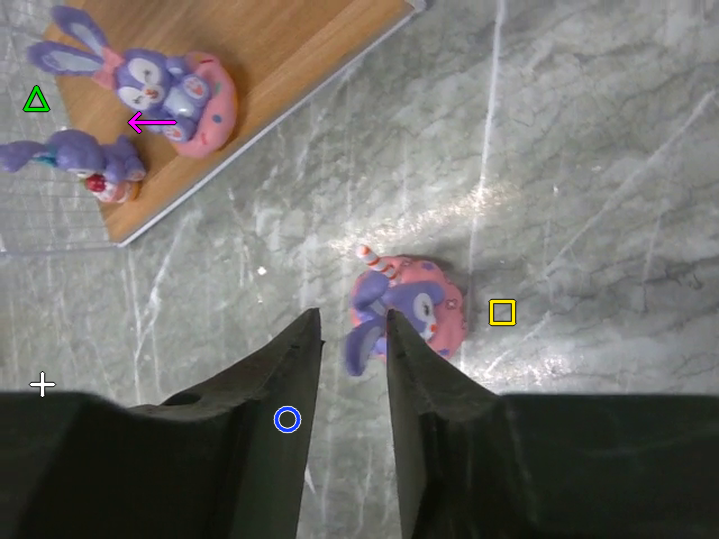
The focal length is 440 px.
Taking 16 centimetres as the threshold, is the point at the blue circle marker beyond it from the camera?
No.
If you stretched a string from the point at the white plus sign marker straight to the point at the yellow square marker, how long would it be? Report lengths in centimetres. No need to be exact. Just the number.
51
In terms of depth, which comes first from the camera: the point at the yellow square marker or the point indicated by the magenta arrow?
point at the yellow square marker
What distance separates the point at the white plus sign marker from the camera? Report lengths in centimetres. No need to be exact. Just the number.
48
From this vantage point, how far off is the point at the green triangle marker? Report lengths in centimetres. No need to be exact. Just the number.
41
